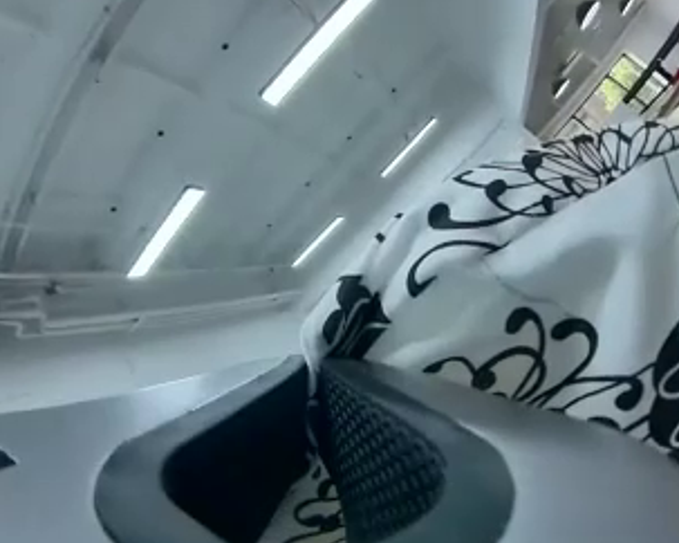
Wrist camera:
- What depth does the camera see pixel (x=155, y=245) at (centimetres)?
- approximately 274.4 centimetres
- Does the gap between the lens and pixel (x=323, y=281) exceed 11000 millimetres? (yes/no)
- no
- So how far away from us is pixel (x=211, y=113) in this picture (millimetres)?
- approximately 2906 millimetres
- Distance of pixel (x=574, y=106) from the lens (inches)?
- approximately 215.8 inches
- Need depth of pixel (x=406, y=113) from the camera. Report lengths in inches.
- approximately 212.2 inches
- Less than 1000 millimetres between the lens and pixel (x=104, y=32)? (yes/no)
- no
